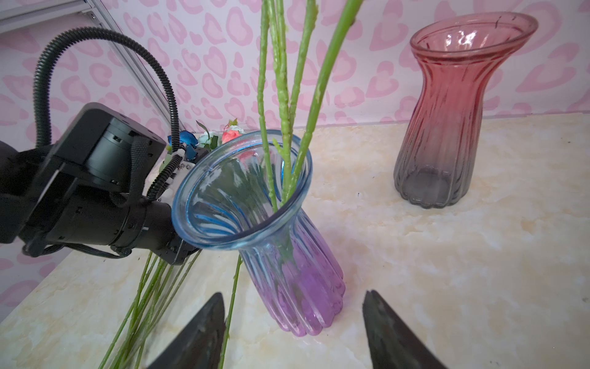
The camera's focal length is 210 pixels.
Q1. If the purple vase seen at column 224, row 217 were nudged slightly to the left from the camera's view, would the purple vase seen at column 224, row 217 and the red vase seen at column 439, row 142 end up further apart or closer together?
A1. Further apart

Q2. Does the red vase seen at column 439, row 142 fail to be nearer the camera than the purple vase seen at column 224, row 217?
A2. Yes

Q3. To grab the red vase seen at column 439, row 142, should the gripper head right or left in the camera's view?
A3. Right

